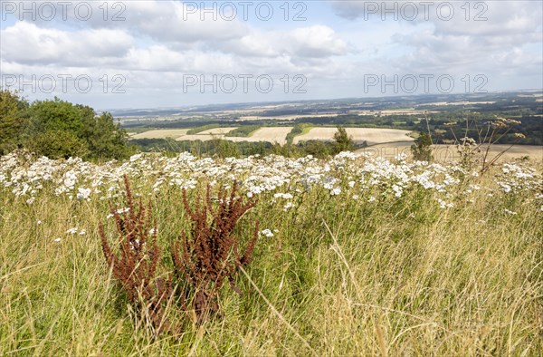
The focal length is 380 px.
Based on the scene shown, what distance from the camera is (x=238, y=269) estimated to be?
10.6 feet

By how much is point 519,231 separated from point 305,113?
75.4m

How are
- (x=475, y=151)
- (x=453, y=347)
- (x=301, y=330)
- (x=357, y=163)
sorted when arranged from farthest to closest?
(x=475, y=151) > (x=357, y=163) > (x=301, y=330) > (x=453, y=347)

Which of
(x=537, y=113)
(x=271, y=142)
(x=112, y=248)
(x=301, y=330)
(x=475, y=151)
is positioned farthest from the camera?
(x=537, y=113)

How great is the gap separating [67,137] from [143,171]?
44.8 metres

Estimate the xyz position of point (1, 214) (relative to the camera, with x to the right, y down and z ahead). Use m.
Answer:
(-3.62, 0.48, 5.05)

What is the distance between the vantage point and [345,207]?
4387mm

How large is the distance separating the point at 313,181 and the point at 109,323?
8.41 feet

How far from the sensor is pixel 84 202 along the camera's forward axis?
4.90m

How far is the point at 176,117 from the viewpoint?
180 feet

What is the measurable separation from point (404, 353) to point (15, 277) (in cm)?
296

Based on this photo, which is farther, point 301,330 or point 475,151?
point 475,151

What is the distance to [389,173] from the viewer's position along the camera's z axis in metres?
4.68

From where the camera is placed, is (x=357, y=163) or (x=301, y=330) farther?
(x=357, y=163)

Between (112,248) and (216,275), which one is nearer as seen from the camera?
(216,275)

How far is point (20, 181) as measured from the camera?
6.02 metres

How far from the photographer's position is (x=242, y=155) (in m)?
8.59

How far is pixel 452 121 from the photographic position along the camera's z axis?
27.2 feet

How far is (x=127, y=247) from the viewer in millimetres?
2602

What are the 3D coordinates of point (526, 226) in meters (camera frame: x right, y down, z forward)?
(3.33, 0.62, 4.93)

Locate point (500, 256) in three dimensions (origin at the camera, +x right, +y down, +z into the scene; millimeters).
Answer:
(2394, 817, 3939)

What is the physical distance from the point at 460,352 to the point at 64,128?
67.0 meters

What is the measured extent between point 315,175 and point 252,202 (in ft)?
4.04
